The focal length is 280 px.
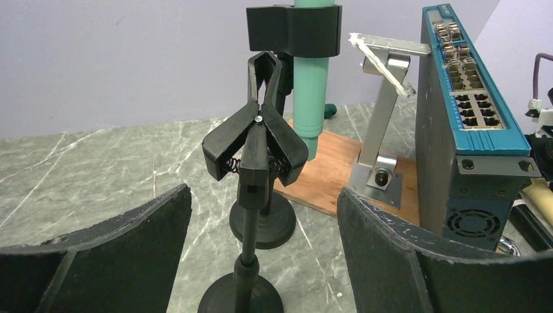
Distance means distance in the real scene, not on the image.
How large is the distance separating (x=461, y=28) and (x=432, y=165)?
20.6 centimetres

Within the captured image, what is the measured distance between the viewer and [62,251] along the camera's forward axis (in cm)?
6.2

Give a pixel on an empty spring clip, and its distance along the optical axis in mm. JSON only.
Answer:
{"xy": [255, 147], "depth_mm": 137}

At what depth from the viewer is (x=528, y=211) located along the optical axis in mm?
528

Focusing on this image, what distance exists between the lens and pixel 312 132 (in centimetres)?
29.1

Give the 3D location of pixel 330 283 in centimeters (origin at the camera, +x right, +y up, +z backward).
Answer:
(7.9, -18.2, -40.6)

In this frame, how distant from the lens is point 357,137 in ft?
2.22

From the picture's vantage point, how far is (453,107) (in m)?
0.25

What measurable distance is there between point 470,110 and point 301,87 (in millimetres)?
147

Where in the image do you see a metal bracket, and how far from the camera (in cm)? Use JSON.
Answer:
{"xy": [385, 111], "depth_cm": 44.1}

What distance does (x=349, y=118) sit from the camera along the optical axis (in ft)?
2.40

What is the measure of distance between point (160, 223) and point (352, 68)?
69.4 cm

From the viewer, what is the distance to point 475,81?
0.28 m

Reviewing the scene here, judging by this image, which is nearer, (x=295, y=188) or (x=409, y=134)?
(x=295, y=188)

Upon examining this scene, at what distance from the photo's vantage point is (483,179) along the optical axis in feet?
0.67

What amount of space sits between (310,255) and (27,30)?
1.898 ft

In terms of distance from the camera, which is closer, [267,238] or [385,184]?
[267,238]

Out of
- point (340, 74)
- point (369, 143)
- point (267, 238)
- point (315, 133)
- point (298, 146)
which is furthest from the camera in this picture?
point (340, 74)

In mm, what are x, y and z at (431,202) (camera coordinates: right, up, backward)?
(186, -53, -335)
